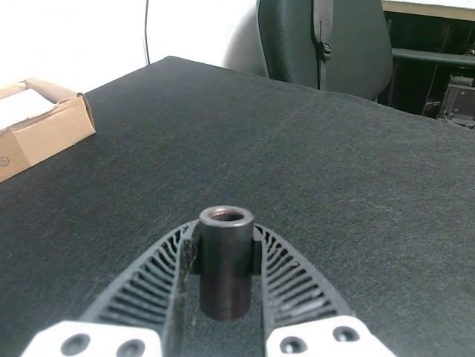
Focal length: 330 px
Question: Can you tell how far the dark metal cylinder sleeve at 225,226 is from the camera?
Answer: That's 11.7 cm.

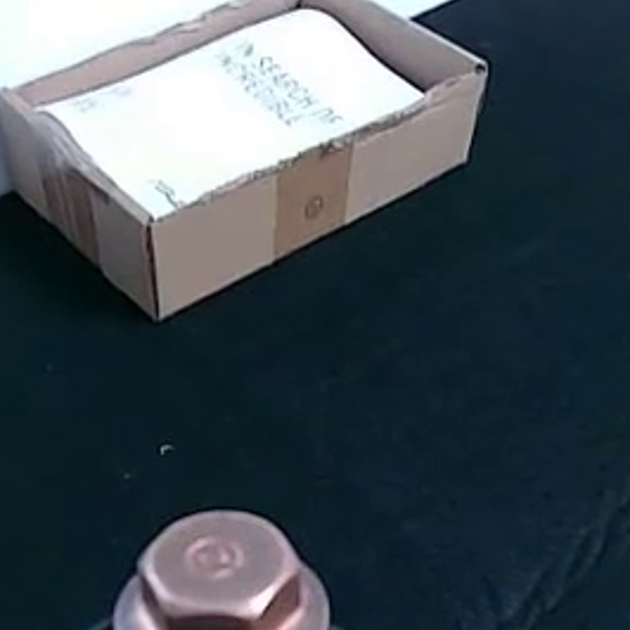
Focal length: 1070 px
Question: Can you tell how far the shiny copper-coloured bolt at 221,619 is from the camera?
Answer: That's 10.8 cm.

